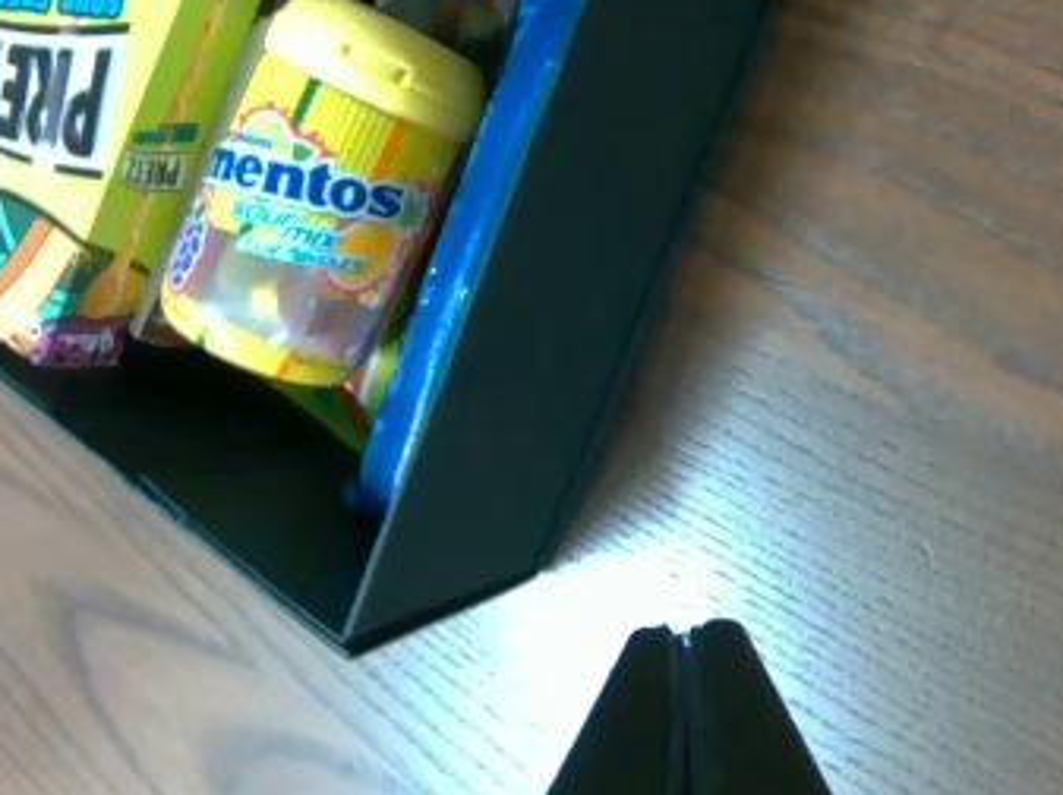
> what depth is the lid seen at (335, 36) at
(Unit: inches)
Roughly 9.4 inches.
> how wide would u say the lid seen at (335, 36) is
(Unit: inches)
Roughly 0.8 inches.
> how long is the lid seen at (335, 36)
(Unit: inches)
Roughly 2.0 inches.
